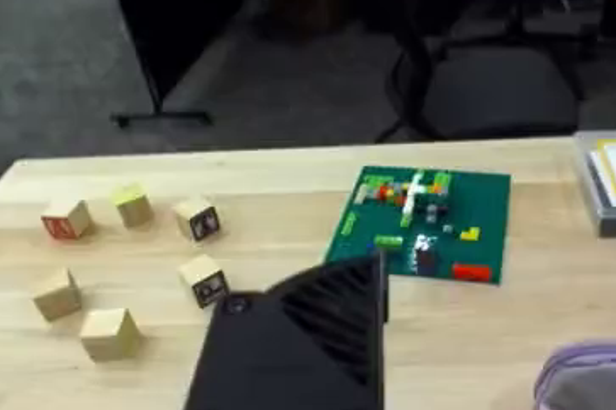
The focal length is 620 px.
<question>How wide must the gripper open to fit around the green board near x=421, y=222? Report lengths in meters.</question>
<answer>0.162 m</answer>
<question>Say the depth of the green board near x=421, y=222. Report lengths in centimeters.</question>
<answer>59.9 cm</answer>
